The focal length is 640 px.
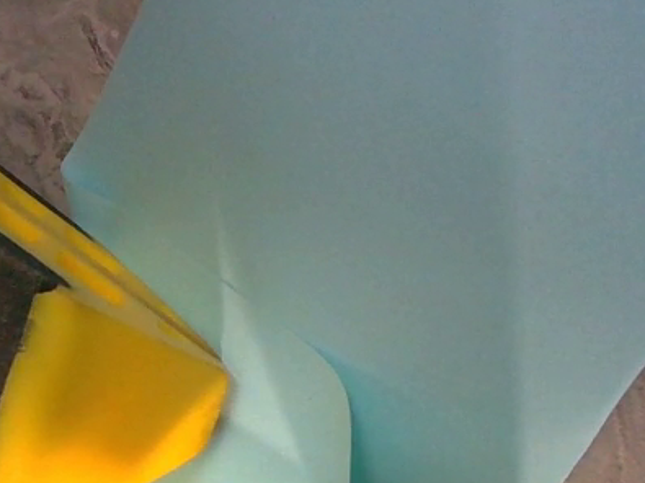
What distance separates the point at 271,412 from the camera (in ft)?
0.329

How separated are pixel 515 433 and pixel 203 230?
5.9cm

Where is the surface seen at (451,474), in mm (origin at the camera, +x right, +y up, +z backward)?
(18, -33, -87)

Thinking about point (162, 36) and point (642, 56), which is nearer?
point (642, 56)

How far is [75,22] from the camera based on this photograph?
0.404ft

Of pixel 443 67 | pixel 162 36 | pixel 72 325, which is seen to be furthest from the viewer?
pixel 162 36

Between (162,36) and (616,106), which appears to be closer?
(616,106)

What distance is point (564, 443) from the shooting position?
81 mm

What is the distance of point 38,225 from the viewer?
9.0 cm

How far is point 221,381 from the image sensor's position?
9.8cm

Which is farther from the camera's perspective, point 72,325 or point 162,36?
point 162,36

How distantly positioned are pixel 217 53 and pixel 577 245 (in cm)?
6.5

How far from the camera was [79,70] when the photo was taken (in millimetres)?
122

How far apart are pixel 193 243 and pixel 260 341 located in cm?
2.1

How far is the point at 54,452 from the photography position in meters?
0.074

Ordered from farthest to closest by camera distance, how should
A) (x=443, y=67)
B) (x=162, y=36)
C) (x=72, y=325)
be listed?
(x=162, y=36) → (x=443, y=67) → (x=72, y=325)

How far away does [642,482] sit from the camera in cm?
7.7

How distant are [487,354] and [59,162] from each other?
0.087 metres

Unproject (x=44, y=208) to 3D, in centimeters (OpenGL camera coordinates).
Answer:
(-4.6, 0.5, -10.7)

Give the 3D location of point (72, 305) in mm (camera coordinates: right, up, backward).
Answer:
(-28, -7, -71)

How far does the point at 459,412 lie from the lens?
0.288 ft

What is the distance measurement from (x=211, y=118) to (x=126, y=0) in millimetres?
29

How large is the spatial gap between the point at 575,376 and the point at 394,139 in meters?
0.042
